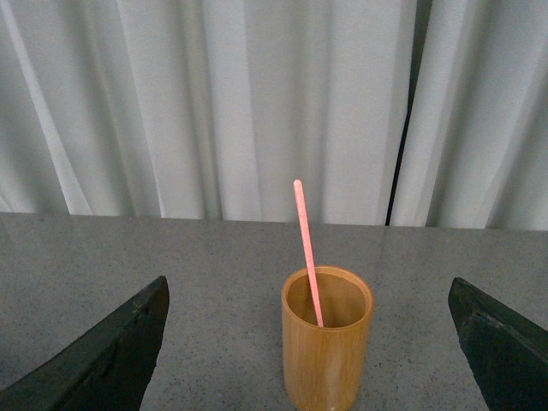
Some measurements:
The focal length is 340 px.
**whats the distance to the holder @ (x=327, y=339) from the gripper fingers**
19.8 centimetres

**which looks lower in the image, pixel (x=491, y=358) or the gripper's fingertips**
pixel (x=491, y=358)

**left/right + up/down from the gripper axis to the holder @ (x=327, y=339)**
right 3.5 centimetres, then down 16.0 centimetres

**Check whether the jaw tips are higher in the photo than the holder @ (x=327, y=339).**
yes

